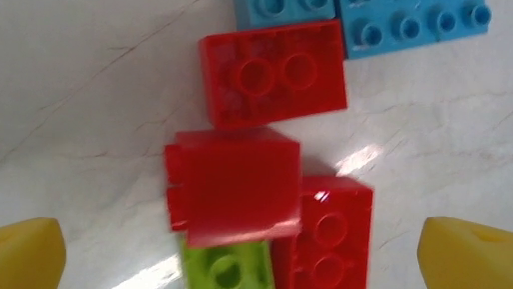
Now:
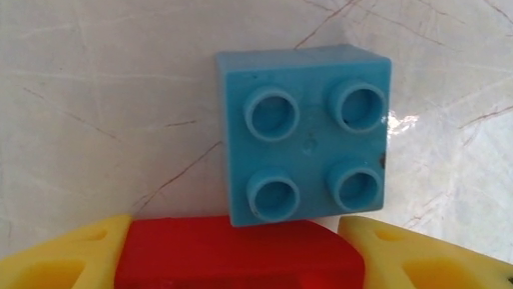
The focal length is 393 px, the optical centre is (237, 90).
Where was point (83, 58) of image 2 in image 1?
out of view
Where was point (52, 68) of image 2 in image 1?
out of view
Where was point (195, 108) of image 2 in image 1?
out of view
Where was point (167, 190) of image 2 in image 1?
[197, 4]
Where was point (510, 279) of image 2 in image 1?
on the gripper
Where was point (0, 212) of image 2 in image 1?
[90, 3]
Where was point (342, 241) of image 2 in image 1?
on the gripper
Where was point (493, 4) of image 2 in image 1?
out of view
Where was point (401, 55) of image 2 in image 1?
out of view
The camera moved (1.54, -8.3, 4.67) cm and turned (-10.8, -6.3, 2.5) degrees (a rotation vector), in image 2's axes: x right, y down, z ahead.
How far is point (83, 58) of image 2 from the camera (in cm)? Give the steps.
Match in image 1: out of view, so can't triangulate
Depth by eye: about 8.4 cm
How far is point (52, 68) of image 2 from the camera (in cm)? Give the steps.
Match in image 1: out of view, so can't triangulate
Depth by eye: about 8.3 cm
